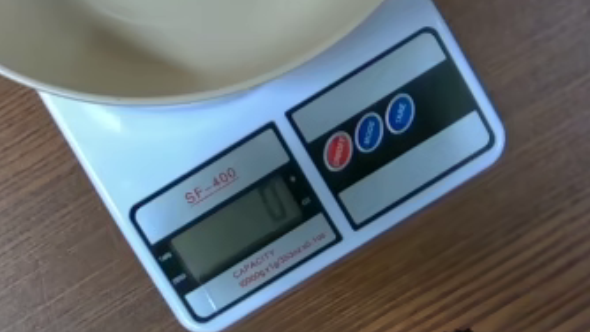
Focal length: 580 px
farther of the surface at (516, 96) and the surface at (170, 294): surface at (516, 96)
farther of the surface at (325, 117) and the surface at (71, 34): surface at (325, 117)
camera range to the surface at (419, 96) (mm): 239
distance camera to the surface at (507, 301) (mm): 266
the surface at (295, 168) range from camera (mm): 232
